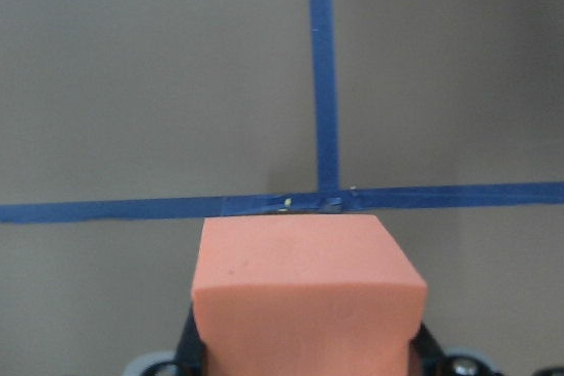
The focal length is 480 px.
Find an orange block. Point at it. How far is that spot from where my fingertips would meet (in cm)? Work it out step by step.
Where the fingertips would meet: at (298, 323), depth ~ 16.0 cm
Orange block: at (309, 301), depth ~ 12.7 cm
Ahead = object depth - fingertip depth = 12.7 - 16.0 = -3.3 cm
Right of the fingertips ~ 0.0 cm
Down from the fingertips ~ -1.8 cm
Straight-line distance = sqrt(ahead**2 + right**2 + down**2) = sqrt((-3.3)**2 + 0.0**2 + (-1.8)**2) = 3.8 cm
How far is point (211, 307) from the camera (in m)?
0.126
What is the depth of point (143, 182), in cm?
22.9
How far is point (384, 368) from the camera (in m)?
0.118
